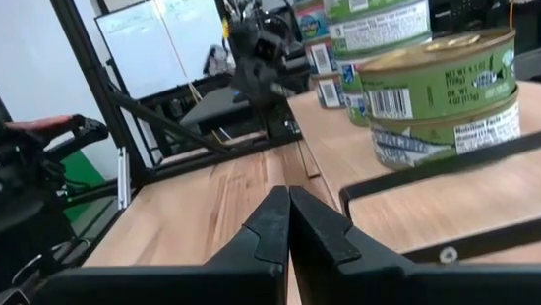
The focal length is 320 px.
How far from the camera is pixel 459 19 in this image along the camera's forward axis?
2330 mm

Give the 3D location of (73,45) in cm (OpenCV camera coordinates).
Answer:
(-42.3, -22.9, 65.9)

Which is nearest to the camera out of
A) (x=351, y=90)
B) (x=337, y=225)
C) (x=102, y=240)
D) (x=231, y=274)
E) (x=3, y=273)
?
(x=231, y=274)

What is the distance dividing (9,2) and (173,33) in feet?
4.715

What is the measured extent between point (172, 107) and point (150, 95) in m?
0.275

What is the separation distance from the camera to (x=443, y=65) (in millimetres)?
158

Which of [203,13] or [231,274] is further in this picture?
[203,13]

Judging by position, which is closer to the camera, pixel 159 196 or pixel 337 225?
pixel 337 225

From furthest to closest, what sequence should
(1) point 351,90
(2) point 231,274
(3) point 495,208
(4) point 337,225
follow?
1. (1) point 351,90
2. (3) point 495,208
3. (4) point 337,225
4. (2) point 231,274

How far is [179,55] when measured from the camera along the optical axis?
3500mm

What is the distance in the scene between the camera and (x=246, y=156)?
0.769 m

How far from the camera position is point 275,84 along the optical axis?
0.588 meters

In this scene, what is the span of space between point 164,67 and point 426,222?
145.39 inches

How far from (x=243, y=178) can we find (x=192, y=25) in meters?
3.254

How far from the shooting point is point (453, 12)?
231.5 cm

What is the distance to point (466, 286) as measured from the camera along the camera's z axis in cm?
3.6

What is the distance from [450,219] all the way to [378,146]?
7.1cm

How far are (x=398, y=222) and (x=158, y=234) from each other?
460mm

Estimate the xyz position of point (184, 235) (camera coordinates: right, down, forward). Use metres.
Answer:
(-0.136, 0.131, 0.500)

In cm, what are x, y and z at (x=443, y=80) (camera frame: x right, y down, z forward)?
(8.7, -3.6, 16.1)

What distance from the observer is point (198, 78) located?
3590mm

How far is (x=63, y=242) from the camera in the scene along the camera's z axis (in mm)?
2362

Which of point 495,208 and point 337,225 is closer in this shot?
point 337,225
